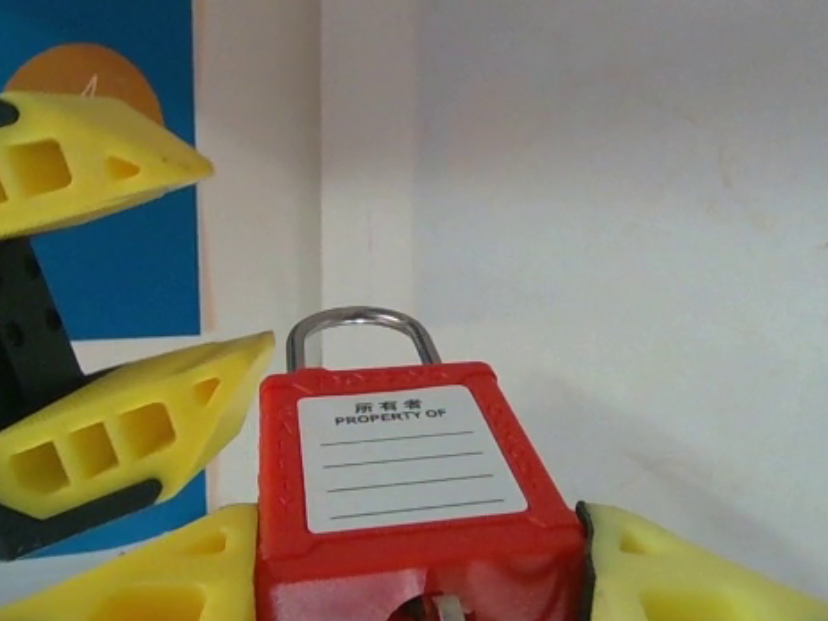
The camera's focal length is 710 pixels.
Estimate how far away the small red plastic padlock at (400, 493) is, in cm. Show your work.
Actual size ≈ 3.5 cm
Edges: (261, 513), (546, 473)
Size in pixels = √((546 − 261)² + (513 − 473)²) = 288 px
Distance from the camera = focal length × actual size ÷ size in pixels = 710 × 3.5 ÷ 288 = 8.6 cm
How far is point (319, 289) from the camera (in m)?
0.808
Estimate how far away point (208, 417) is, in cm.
15.1
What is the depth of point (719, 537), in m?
0.203
